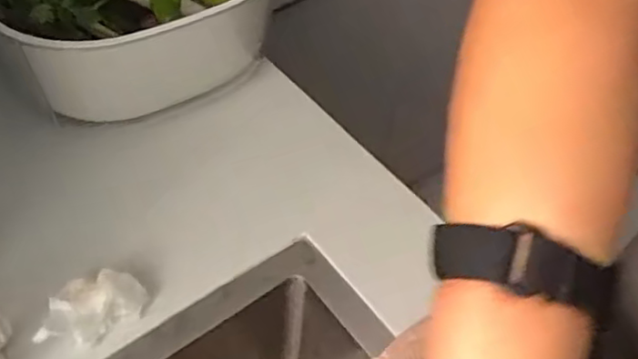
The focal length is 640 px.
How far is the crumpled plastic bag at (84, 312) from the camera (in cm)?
41.2
